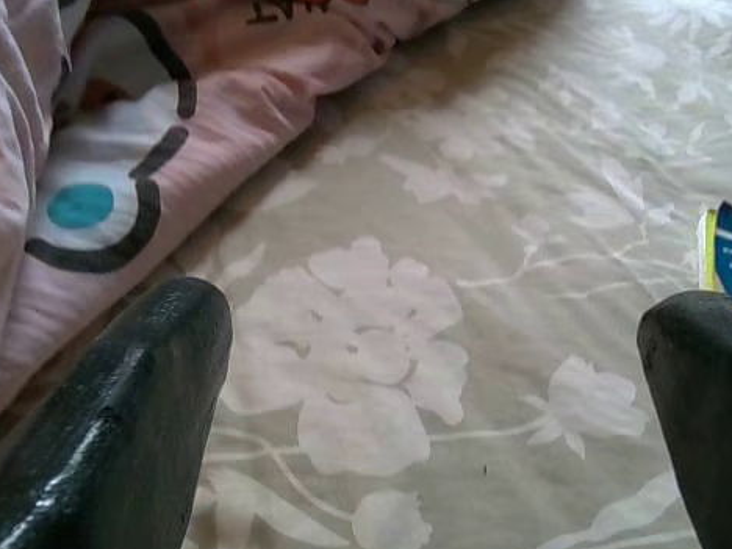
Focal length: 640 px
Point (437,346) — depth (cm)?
23.6 centimetres or so.
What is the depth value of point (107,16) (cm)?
It's about 26.9 centimetres away.
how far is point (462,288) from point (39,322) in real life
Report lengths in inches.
Just about 6.1 inches.
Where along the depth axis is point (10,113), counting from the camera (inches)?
7.1 inches, roughly.
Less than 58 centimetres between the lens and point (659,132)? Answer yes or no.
Yes
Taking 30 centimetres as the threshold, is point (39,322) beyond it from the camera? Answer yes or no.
No
